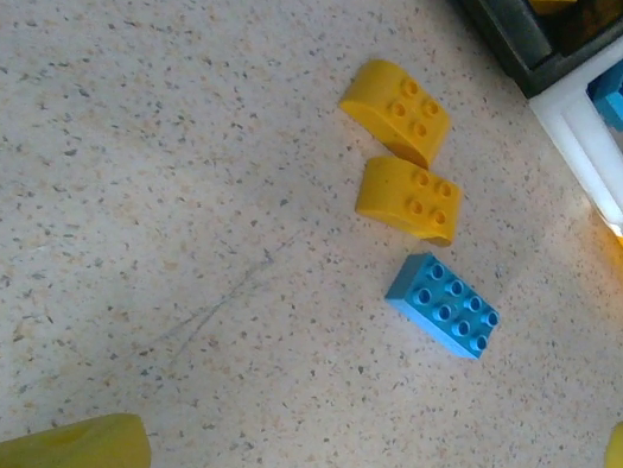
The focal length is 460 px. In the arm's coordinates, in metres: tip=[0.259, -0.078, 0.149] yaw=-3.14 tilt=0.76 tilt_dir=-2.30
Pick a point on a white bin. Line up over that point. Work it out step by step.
White bin: pixel (589, 150)
Spot straight below the gripper: (214, 364)
Gap right in the image ≈ 0.220 m
Gap up in the image ≈ 0.128 m
Image right, in the arm's axes = (cos(yaw), sin(yaw)) = (cos(-3.14), sin(-3.14)) = (-1.000, -0.002)
Image up, in the arm's axes = (-sin(yaw), cos(yaw)) = (0.002, -1.000)
Move = gap right × image right + gap up × image up = 0.220 × (-1.000, -0.002) + 0.128 × (0.002, -1.000) = (-0.220, -0.128) m
New position = tip + move = (0.259, -0.078) + (-0.220, -0.128) = (0.039, -0.206) m
Length of the move = √((-0.220)² + (-0.128)²) = 0.255 m
Lined up before moving (within 0.02 m)? 0.255 ≥ 0.02, so no
